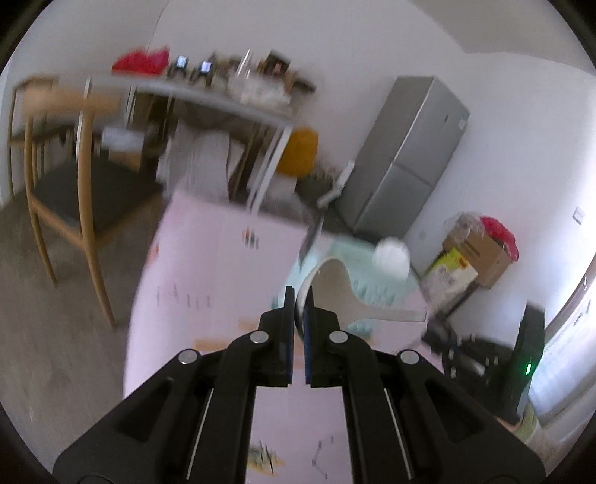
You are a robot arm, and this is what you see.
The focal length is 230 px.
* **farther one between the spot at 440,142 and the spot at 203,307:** The spot at 440,142
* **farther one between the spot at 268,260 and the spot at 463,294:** The spot at 463,294
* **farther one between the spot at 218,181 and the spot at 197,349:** The spot at 218,181
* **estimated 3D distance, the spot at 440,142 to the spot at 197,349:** 219.4 cm
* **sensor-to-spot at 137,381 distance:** 16.7 cm
